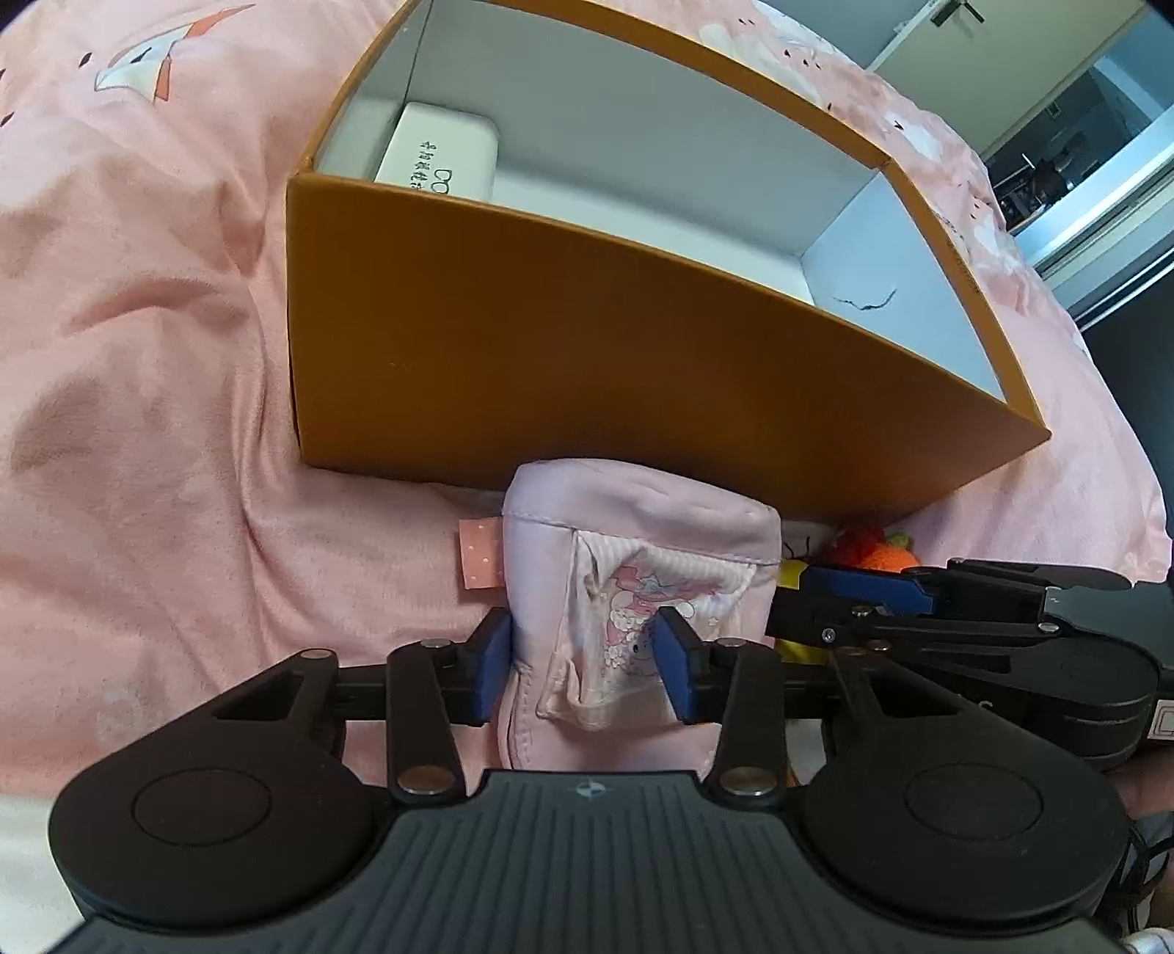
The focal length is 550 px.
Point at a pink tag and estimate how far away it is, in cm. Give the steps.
Position in the image: (483, 568)
Endpoints: (479, 518), (483, 587)
Size in pixels = √((483 - 479)² + (587 - 518)²) = 69 px
Real size ≈ 2.2 cm
Depth = focal length × real size / size in pixels = 550 × 2.2 / 69 = 17.5 cm
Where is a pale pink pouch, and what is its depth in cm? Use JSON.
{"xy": [605, 544], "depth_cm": 14.5}
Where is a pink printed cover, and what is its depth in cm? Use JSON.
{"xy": [173, 551], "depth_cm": 12.0}
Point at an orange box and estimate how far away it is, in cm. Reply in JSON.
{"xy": [695, 276], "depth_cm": 11.1}
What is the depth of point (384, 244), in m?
0.095
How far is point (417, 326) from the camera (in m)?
0.118
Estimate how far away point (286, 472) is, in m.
0.161
